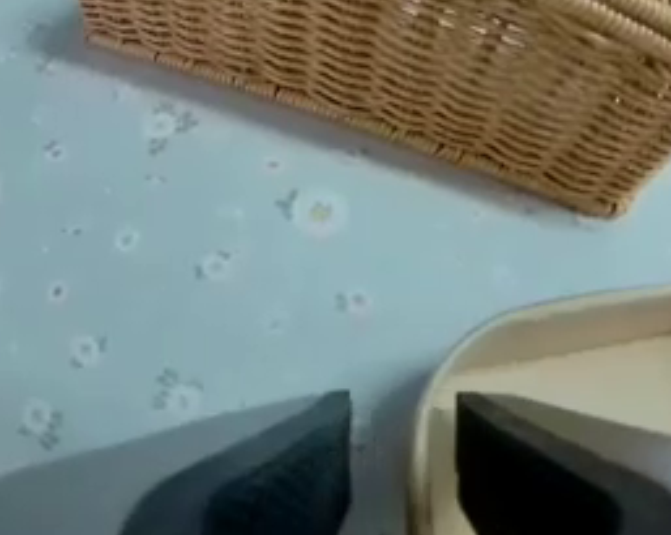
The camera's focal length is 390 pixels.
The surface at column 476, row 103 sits 14.0 cm from the camera.
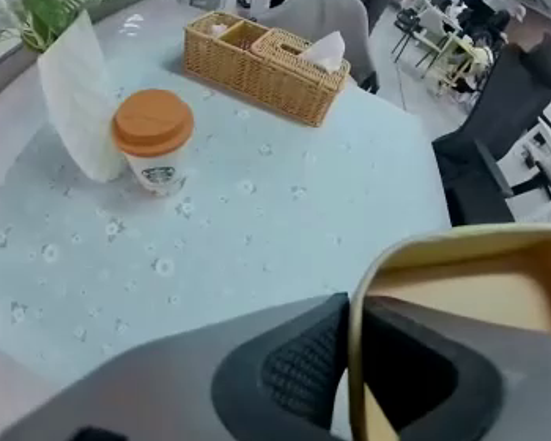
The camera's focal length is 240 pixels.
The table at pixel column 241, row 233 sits 32.9 cm from the camera.
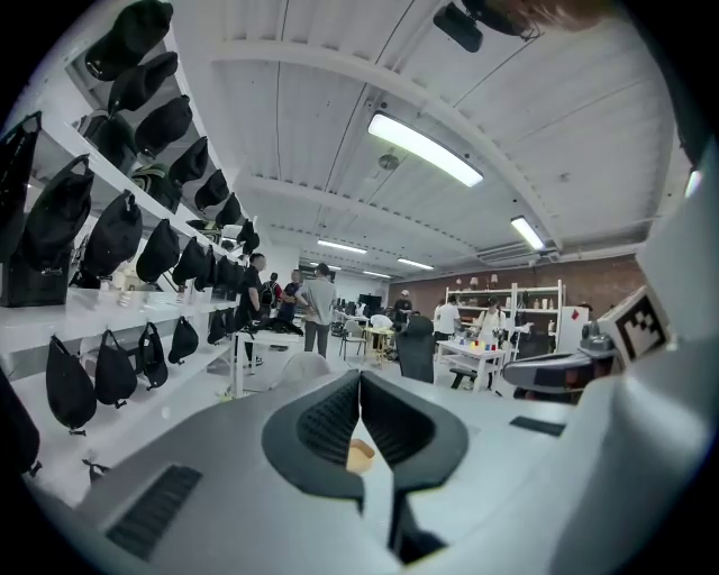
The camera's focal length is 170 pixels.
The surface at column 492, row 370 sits 174.3 cm from the camera.
